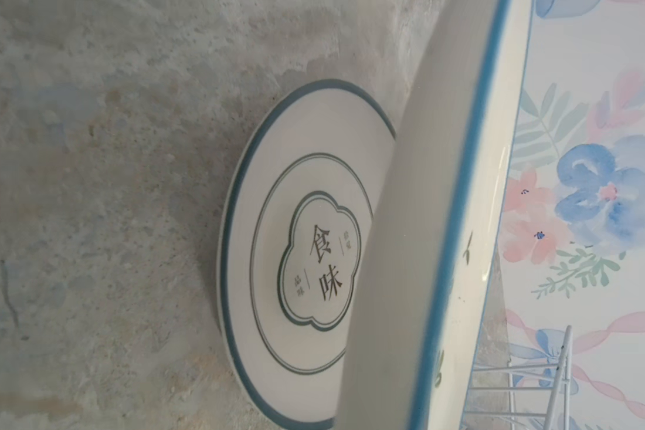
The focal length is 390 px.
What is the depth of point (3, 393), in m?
0.116
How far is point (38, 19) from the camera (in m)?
0.119
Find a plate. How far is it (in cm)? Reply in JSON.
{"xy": [304, 192], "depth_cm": 21.5}
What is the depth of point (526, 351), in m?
0.680
